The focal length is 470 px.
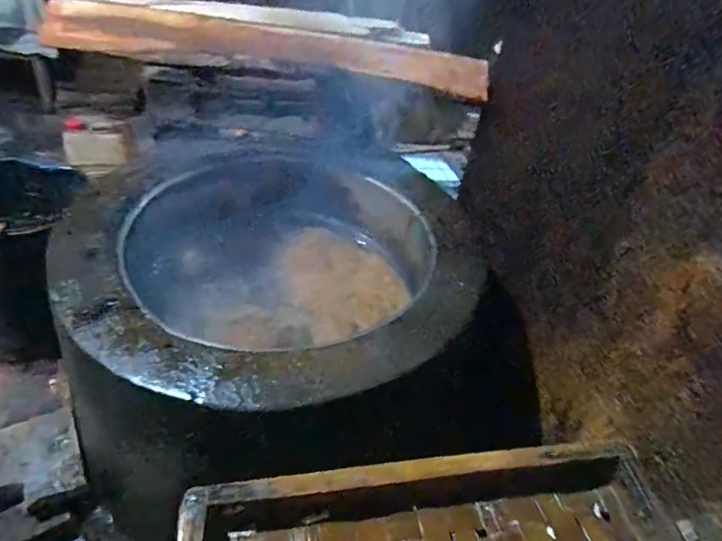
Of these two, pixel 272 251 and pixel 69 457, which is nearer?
pixel 69 457

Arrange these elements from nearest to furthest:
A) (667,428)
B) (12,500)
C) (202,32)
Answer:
1. (667,428)
2. (12,500)
3. (202,32)

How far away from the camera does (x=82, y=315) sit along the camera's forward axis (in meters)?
0.923

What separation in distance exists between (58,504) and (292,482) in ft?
3.075

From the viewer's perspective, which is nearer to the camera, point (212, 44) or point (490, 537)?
point (490, 537)

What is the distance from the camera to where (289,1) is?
204.7 cm

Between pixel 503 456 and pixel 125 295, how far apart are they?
0.803m

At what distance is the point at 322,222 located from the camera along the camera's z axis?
4.931 feet

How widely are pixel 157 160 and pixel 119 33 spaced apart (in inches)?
20.87

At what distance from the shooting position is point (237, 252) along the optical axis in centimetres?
146.3

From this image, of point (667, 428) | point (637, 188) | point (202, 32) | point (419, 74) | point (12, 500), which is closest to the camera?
point (667, 428)

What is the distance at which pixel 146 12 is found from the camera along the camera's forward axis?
1535mm

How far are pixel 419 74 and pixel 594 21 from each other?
1.961 ft

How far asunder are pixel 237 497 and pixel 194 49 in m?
1.437

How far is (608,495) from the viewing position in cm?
65.4

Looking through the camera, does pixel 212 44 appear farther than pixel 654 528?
Yes

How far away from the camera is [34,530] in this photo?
1124 millimetres

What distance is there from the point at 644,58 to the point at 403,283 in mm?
814

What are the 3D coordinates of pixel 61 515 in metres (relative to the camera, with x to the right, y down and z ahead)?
(-0.738, 0.604, 1.149)

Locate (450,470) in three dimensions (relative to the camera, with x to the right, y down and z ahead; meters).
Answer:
(0.118, 0.264, 0.615)

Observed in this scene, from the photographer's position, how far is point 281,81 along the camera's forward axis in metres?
1.552

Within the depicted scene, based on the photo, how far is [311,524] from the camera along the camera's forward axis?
0.587 metres

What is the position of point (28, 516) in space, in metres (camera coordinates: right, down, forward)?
(-0.805, 0.597, 1.130)
